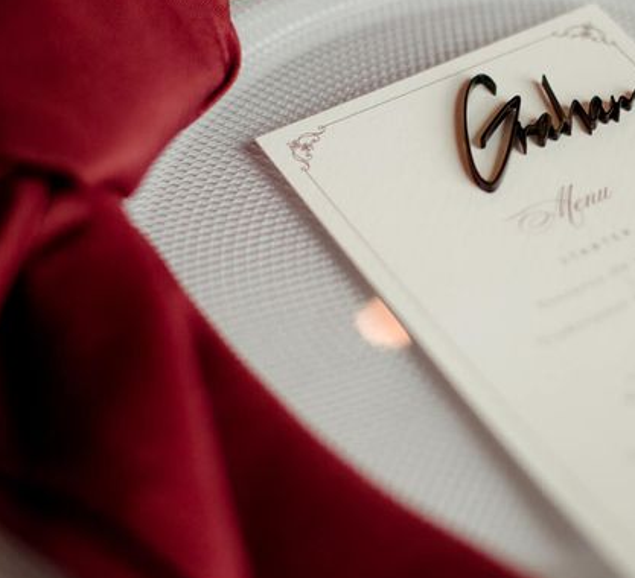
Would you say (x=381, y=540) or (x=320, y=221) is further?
(x=320, y=221)

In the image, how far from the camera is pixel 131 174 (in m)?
0.45

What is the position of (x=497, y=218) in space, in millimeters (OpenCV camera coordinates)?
(66, -26, 481)

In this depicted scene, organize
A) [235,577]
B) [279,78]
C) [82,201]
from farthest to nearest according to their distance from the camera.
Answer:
[279,78]
[82,201]
[235,577]

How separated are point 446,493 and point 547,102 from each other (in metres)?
0.18

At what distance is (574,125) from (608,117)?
0.04ft

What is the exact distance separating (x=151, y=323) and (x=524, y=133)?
0.17 meters

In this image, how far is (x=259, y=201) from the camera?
49cm

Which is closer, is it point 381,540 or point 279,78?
point 381,540

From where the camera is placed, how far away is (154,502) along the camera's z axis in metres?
0.37

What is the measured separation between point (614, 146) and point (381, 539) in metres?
0.20

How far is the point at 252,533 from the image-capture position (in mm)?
388

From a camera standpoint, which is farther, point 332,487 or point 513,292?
point 513,292

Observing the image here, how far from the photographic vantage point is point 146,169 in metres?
0.46

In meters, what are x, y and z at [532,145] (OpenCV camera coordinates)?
(0.08, -0.06, 0.51)

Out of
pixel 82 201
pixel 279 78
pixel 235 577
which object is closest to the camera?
pixel 235 577

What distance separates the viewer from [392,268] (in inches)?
18.4

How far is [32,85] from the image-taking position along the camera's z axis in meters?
0.43

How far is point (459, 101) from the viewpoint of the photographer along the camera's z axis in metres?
0.52

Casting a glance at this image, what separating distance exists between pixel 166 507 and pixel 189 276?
0.12 metres

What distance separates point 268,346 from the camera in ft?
1.48

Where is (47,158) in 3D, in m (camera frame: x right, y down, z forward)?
(-0.09, -0.04, 0.43)

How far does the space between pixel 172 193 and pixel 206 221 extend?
19 mm
